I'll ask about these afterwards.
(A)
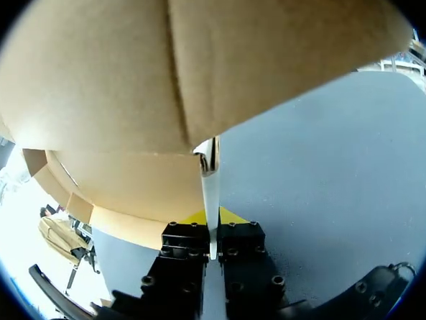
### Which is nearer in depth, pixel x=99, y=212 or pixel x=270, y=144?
Pixel x=99, y=212.

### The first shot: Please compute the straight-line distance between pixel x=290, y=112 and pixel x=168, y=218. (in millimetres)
279 mm.

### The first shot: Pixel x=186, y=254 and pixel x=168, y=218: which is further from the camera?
Pixel x=168, y=218.

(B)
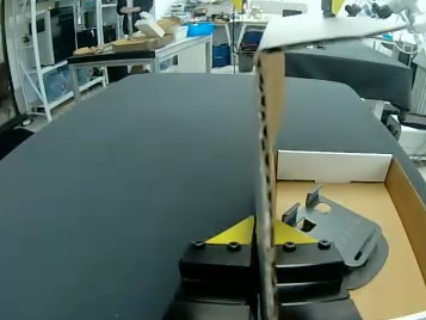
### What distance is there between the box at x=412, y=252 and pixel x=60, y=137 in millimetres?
561 mm.

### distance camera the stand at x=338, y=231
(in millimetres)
200 mm.

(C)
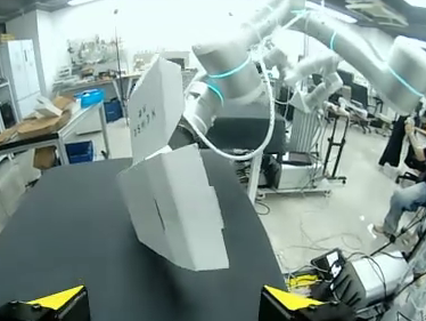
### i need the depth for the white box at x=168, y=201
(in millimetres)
247 mm.

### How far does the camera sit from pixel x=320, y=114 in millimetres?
1890 mm.

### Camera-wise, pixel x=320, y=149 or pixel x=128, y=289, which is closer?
Pixel x=128, y=289.

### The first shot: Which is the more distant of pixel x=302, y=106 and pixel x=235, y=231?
Pixel x=302, y=106.

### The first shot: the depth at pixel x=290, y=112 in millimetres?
263 mm.

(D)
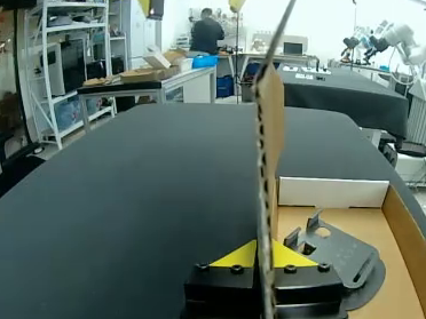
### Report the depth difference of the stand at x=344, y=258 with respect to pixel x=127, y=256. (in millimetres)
-46 mm.

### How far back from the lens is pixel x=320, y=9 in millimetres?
3496 mm.

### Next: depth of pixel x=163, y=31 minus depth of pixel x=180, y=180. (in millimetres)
3640 mm.

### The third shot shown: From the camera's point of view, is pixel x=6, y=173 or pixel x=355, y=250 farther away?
Pixel x=6, y=173.

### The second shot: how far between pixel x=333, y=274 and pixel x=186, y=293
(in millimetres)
48 mm.

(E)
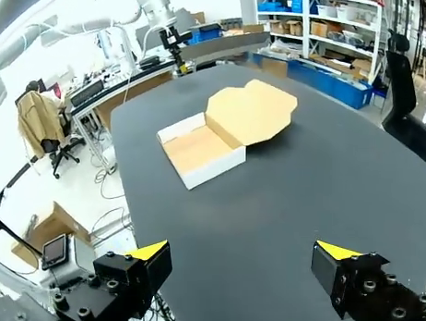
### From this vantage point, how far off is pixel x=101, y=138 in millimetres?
2269 mm.

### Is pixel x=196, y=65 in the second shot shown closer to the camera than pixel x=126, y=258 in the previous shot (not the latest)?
No.

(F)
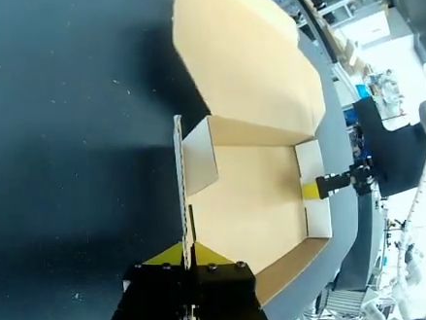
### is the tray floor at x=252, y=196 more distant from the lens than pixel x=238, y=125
Yes.

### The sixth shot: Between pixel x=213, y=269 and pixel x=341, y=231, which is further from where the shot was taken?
Pixel x=341, y=231.

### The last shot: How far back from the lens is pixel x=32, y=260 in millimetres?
77 mm.

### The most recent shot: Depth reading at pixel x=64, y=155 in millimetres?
105 mm.

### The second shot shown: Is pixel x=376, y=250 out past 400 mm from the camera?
No.

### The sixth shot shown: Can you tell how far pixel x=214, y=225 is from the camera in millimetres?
168 mm.

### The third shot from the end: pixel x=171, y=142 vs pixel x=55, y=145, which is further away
Pixel x=55, y=145.

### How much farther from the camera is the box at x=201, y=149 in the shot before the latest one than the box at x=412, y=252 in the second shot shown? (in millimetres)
304 mm.

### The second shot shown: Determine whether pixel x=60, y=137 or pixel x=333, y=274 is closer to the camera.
Pixel x=333, y=274.

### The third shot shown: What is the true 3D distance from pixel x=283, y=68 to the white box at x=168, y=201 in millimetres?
1409 mm.

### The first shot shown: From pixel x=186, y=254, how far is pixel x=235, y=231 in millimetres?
30 mm.

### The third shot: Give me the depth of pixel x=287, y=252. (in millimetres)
1416 mm.

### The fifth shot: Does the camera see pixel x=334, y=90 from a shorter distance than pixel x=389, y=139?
No.

